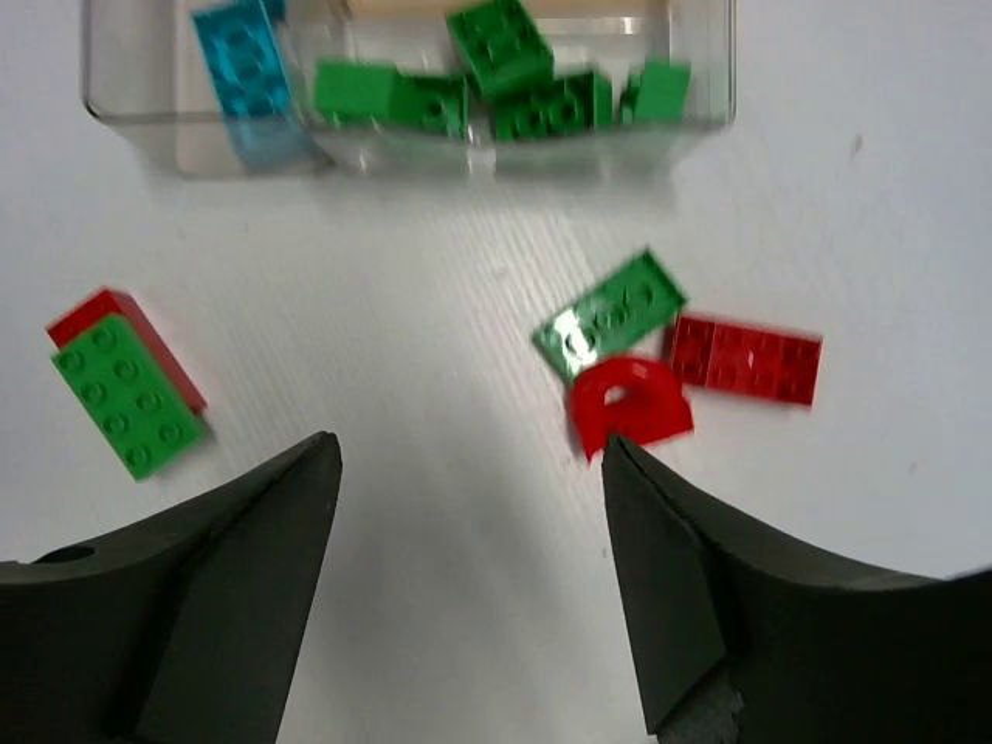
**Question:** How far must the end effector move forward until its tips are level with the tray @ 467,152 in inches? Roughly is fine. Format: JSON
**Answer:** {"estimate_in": 6}

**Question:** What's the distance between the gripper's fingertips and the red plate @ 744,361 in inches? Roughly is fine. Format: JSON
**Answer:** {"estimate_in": 6}

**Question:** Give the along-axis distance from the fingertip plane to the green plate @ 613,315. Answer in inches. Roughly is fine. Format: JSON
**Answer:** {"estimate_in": 4}

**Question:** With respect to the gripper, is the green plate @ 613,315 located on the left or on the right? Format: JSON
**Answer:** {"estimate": "right"}

